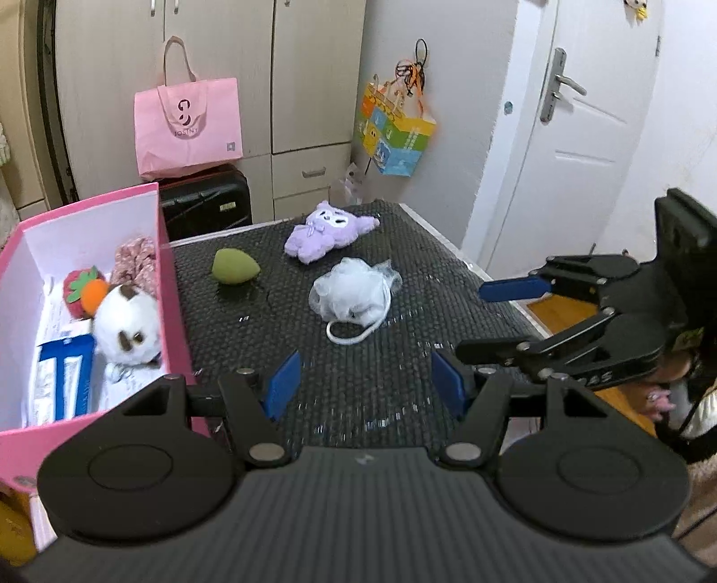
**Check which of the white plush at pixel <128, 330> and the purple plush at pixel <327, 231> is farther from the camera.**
the purple plush

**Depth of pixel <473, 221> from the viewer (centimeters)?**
approx. 87.8 cm

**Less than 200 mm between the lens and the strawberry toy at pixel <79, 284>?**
no

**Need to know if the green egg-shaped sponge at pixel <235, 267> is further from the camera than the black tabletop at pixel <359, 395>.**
yes

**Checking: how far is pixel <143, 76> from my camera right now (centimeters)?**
approx. 67.5 cm

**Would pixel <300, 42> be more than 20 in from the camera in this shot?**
yes

